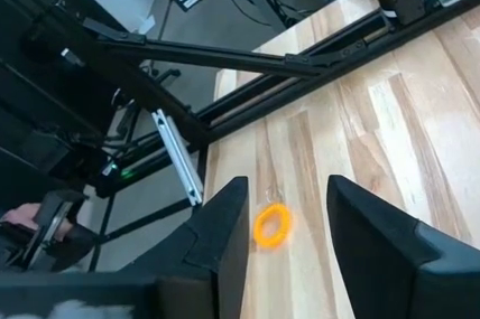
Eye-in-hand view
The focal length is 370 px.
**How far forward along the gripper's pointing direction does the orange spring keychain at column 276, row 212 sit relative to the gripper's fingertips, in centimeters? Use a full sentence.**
Along where the gripper points, the separation between its tips and the orange spring keychain at column 276, row 212 is 28.0 centimeters.

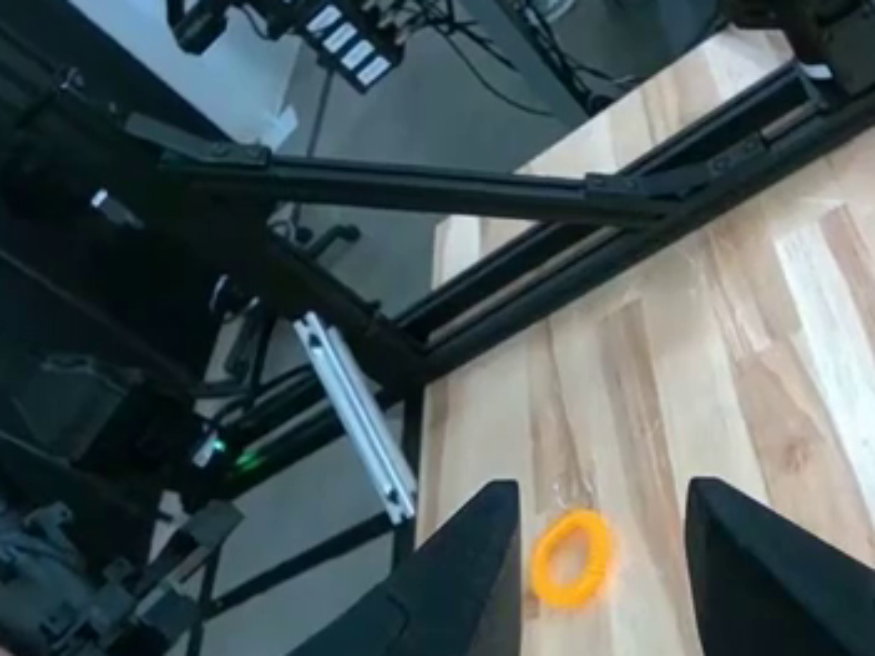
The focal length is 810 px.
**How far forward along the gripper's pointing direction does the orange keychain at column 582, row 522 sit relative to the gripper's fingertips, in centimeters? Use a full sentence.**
Along where the gripper points, the separation between its tips and the orange keychain at column 582, row 522 is 28.8 centimeters.

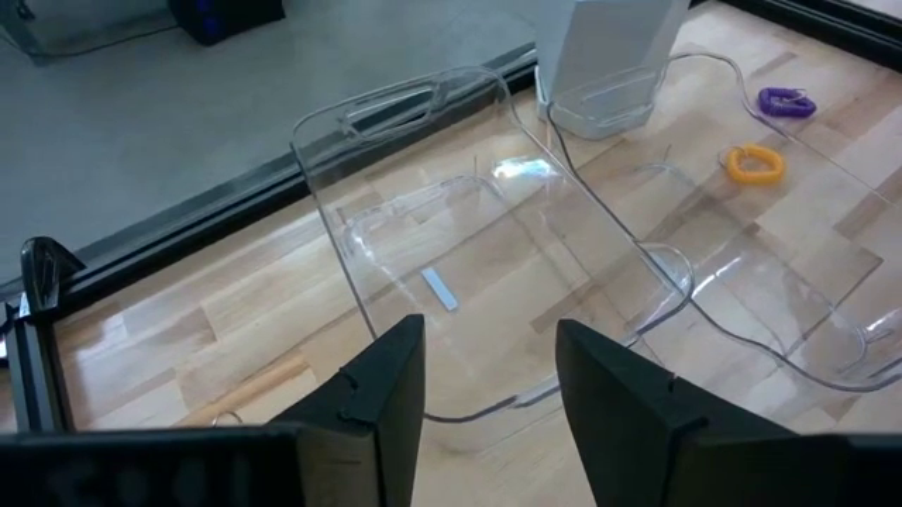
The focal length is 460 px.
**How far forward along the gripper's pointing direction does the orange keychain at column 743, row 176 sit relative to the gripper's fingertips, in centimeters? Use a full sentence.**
Along where the gripper points, the separation between its tips and the orange keychain at column 743, row 176 is 32.5 centimeters.

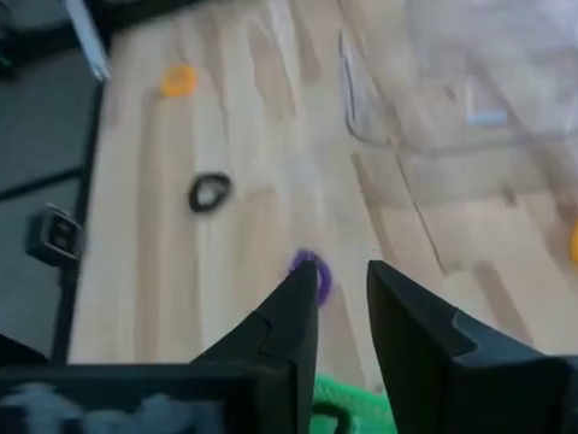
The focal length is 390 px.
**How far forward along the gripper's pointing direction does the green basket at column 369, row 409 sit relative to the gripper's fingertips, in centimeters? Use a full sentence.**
Along where the gripper points, the separation between its tips and the green basket at column 369, row 409 is 10.8 centimeters.

